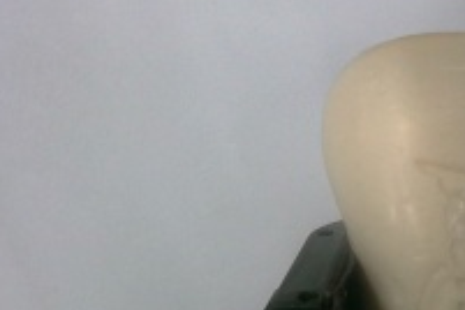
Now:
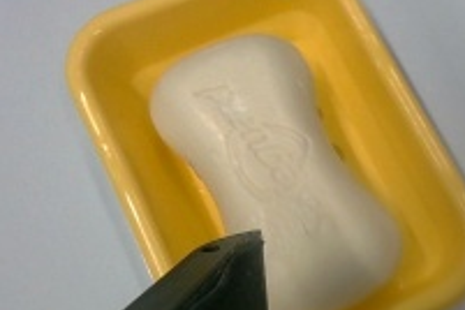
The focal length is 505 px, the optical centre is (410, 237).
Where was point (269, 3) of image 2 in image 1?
out of view
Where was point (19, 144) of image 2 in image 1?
out of view
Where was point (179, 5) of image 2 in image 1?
out of view
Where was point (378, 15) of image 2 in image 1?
out of view
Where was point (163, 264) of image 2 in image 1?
out of view
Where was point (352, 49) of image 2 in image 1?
out of view
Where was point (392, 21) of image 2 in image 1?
out of view
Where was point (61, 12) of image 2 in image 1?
out of view
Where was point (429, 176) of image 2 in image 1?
out of view
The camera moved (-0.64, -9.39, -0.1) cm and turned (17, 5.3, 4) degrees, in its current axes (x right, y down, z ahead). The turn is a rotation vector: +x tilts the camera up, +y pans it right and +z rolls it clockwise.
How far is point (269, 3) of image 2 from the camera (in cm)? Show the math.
In image 1: out of view, so can't triangulate
Depth by eye ≈ 17.5 cm
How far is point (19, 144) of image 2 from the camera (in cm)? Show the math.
In image 1: out of view, so can't triangulate
Depth by eye ≈ 18.0 cm
